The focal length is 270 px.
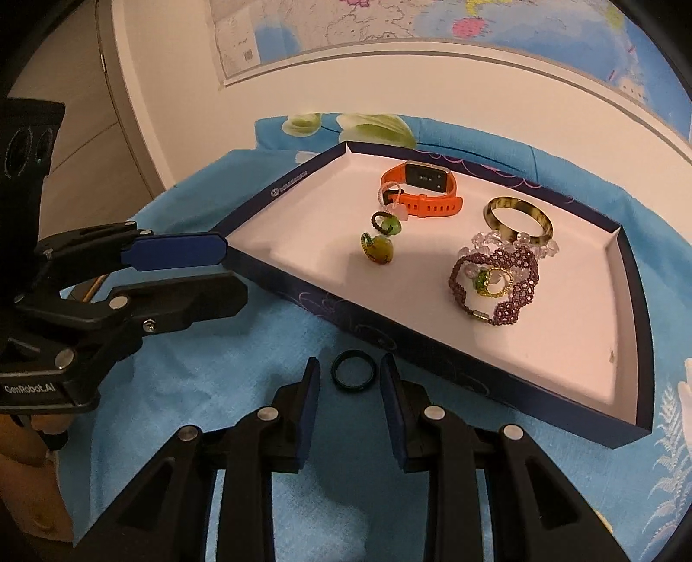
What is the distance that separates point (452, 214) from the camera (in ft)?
0.629

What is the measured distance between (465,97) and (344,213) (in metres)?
0.210

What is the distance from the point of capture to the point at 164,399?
12.4 cm

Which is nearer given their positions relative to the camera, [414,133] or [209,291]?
[209,291]

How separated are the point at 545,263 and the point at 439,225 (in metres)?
0.087

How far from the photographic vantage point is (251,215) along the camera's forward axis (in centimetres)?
19.5

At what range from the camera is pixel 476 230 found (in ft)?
0.592

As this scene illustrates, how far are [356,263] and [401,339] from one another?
0.076 metres

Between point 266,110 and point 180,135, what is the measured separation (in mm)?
527

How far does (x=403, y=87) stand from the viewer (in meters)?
0.248

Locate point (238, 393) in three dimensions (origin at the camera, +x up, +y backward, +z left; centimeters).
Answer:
(-5.0, -12.6, 5.8)

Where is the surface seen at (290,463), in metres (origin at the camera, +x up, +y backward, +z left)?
(-0.046, -0.063, 0.016)

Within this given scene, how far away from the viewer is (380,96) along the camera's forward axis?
27.3 centimetres

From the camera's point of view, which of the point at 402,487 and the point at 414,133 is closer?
the point at 402,487

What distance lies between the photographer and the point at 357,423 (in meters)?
0.111

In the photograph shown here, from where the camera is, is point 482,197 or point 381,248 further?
point 482,197

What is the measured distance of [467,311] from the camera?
13.6 cm

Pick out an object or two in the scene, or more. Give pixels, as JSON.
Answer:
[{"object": "plain dark band ring", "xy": [351, 372]}]
